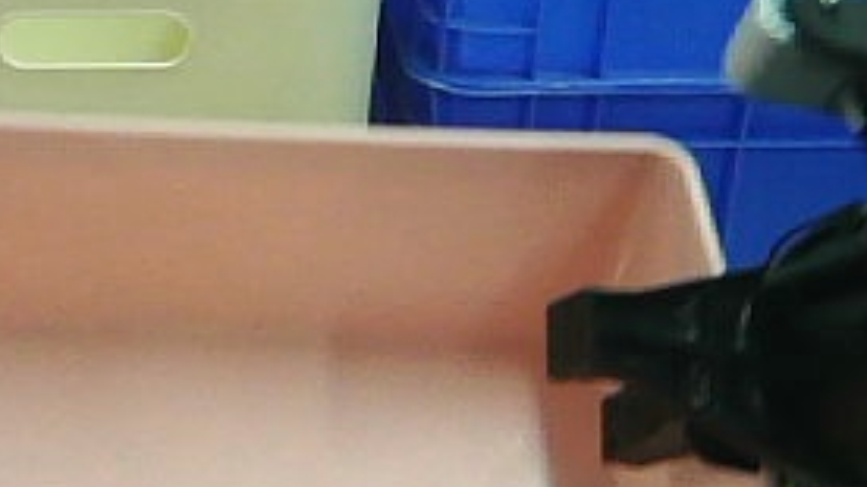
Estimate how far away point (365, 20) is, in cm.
64.3
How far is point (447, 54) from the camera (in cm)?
66.4
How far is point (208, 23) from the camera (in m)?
0.622
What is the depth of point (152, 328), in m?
0.557
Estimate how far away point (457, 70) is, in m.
0.662
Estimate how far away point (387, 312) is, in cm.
54.8
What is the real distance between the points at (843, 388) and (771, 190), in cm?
34.7
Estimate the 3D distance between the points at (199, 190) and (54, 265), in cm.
6.6
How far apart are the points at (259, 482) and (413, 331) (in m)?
0.082
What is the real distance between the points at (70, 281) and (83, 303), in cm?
1.3
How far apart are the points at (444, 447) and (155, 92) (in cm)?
20.0
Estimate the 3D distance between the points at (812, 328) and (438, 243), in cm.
16.0
